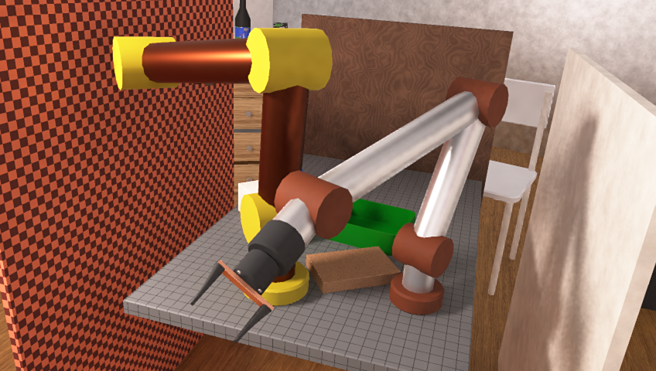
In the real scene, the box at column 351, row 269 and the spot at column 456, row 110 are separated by 37.5 centimetres, point to point.
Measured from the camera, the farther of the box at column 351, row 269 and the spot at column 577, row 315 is the box at column 351, row 269.
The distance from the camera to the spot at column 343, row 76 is 163.0 centimetres.
